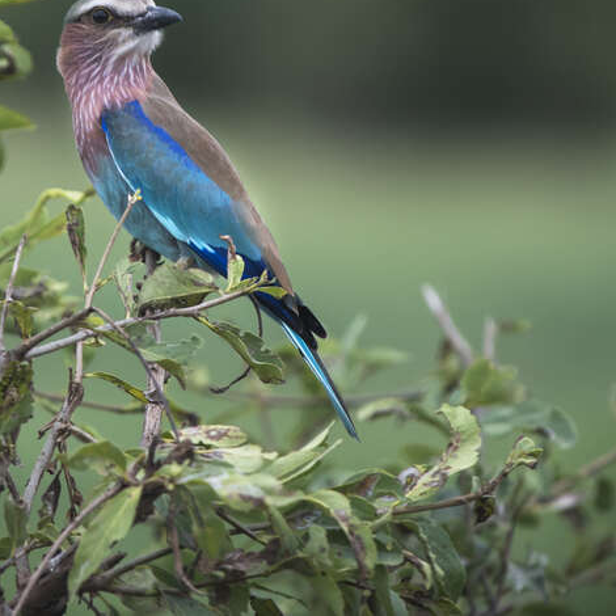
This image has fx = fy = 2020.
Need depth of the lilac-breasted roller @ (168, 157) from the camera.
About 1.134 metres.
